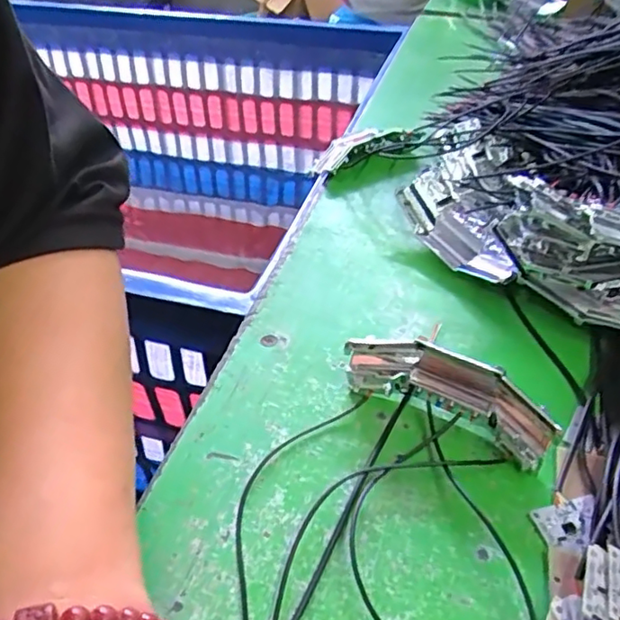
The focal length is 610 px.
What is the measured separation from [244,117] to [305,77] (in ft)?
0.42

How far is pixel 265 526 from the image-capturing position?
0.826 feet

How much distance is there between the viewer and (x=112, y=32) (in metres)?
1.00

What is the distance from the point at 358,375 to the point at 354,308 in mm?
72

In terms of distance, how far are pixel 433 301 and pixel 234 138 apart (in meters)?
0.75

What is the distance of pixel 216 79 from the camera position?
0.99m

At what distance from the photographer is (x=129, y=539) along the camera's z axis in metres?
0.20

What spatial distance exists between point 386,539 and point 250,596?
5.8 cm

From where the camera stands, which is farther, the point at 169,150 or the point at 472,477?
the point at 169,150

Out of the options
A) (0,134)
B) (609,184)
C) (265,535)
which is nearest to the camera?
(0,134)

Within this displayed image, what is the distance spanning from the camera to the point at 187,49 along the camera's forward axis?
1.00 metres

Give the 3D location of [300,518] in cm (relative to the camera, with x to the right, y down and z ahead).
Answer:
(-0.4, 8.7, 25.4)

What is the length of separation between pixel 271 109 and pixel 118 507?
2.844 ft

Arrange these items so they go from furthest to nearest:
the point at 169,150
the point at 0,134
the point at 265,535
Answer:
the point at 169,150, the point at 265,535, the point at 0,134

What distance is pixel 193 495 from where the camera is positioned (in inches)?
10.33

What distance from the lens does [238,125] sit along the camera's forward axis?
3.343ft

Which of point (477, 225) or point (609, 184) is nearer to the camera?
point (609, 184)

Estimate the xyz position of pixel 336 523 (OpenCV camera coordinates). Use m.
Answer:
(0.011, 0.088, 0.253)

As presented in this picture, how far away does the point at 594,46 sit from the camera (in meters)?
0.45

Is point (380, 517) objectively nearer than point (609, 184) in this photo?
Yes

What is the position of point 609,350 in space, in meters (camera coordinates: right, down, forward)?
(0.159, 0.022, 0.326)

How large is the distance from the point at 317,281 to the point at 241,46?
2.261 feet

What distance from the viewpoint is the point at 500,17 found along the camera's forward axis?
79.8 cm
